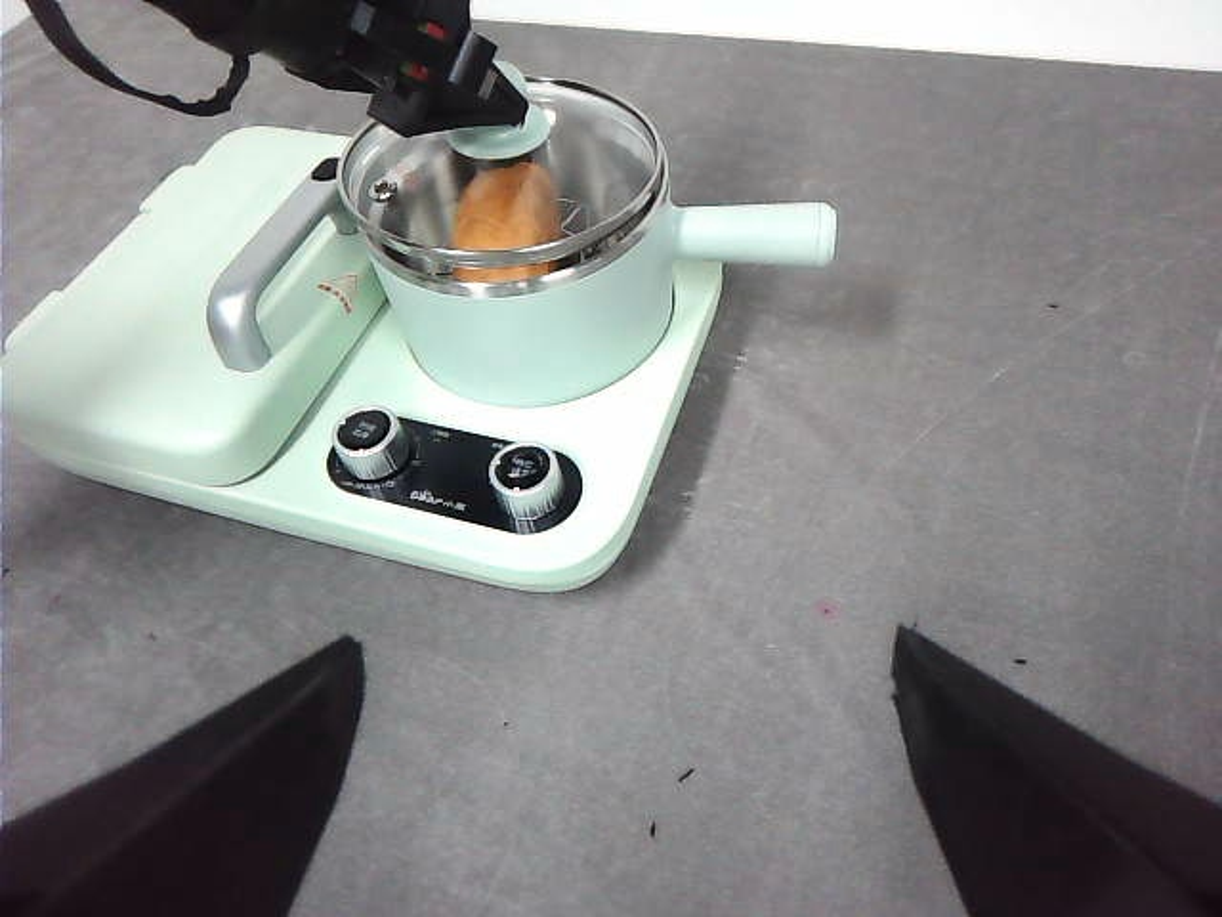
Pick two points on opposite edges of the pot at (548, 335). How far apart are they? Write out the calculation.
Actual size ≈ 15.2 cm
Edge pixels: (532, 81), (652, 349)
Size in pixels = √((652 − 532)² + (349 − 81)²) = 294 px
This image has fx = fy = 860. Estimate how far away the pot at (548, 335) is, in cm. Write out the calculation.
Distance = focal length × actual size ÷ size in pixels = 860 × 15.2 ÷ 294 = 44.5 cm
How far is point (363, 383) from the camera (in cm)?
47.1
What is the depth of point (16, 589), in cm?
47.6
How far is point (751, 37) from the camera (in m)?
0.76
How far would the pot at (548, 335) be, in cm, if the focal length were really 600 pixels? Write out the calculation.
Distance = focal length × actual size ÷ size in pixels = 600 × 15.2 ÷ 294 = 31.0 cm
